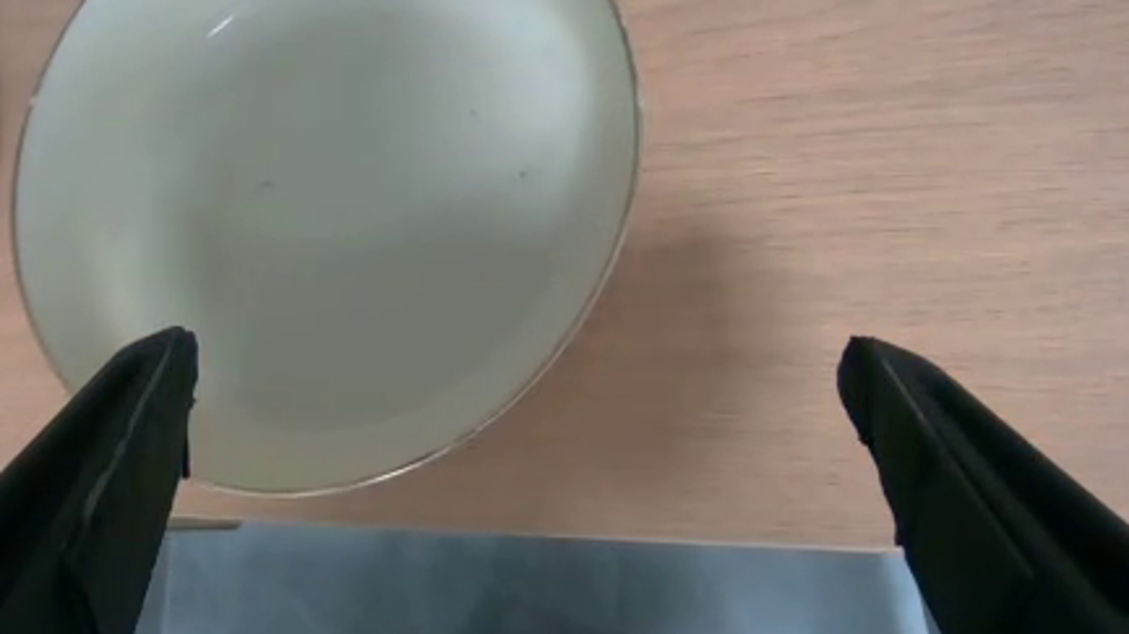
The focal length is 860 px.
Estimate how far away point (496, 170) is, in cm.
21.4
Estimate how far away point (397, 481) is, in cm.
20.2
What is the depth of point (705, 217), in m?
0.200
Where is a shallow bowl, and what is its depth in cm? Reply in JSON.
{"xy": [324, 173], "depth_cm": 22.5}
